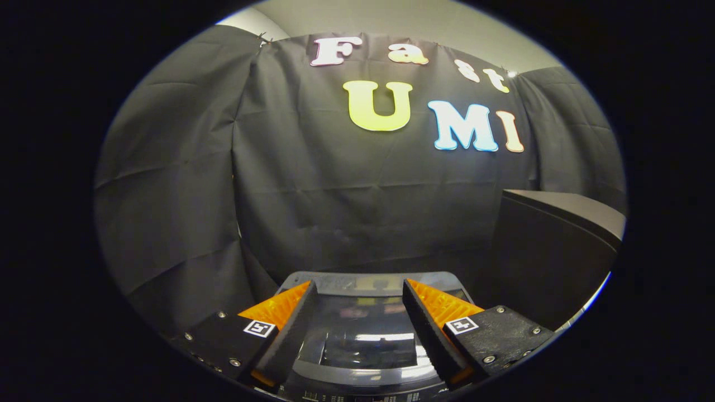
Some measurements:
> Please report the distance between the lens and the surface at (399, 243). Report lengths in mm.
Approx. 820 millimeters.
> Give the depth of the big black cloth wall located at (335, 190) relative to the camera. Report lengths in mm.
Approx. 742 millimeters.
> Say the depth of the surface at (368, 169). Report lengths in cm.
Approx. 75.6 centimeters.
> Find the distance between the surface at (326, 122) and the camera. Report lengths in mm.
Approx. 687 millimeters.
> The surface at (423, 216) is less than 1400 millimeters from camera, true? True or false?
True.
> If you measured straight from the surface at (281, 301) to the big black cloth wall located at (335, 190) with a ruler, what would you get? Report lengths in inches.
Approx. 25.9 inches.
